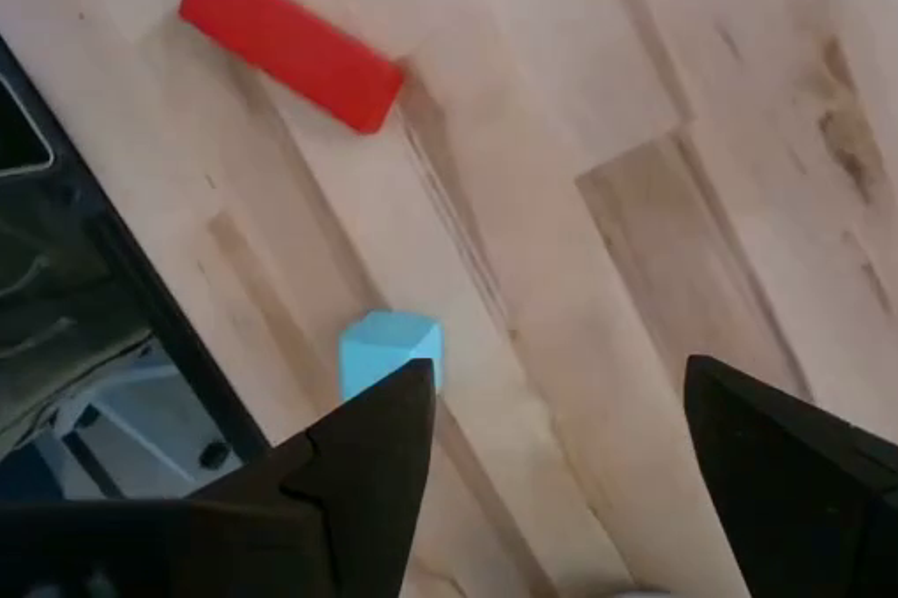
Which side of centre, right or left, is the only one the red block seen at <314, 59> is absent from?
right
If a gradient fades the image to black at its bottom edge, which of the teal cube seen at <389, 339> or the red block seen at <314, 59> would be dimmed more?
the teal cube
